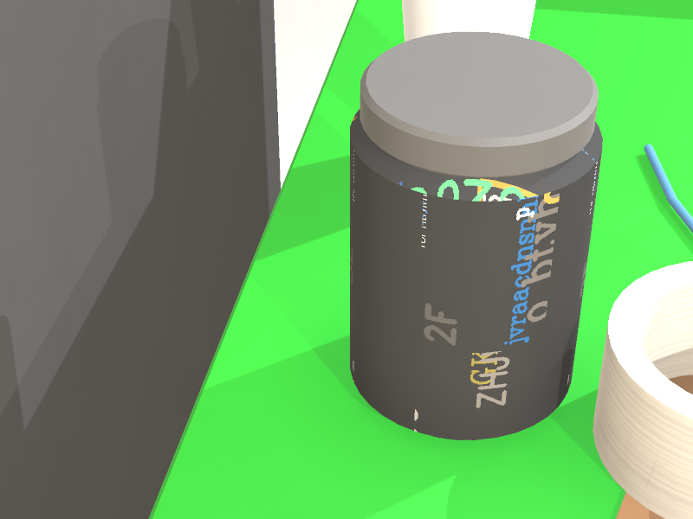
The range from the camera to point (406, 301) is 43.9 cm.
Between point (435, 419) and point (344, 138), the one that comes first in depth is point (435, 419).
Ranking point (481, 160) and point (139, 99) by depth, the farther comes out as point (139, 99).
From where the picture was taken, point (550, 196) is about 41.3 cm away.
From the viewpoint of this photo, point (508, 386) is 45.5 cm away.
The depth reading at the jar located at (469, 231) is 41.4 cm.
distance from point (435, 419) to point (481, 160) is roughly 10.9 cm
